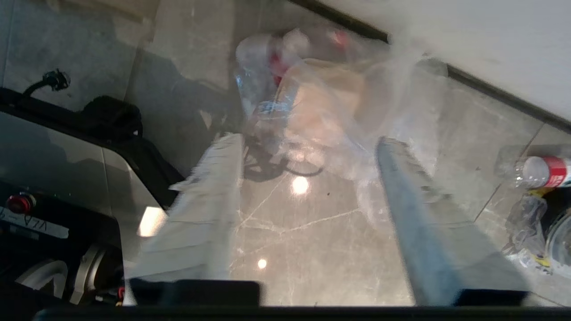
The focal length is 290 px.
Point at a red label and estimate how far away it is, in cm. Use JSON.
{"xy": [556, 172], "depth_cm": 57.2}
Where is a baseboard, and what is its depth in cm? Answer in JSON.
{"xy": [490, 92], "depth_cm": 58.5}
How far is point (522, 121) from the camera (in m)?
0.600
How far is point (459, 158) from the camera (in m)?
0.626
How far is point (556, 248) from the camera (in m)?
0.585
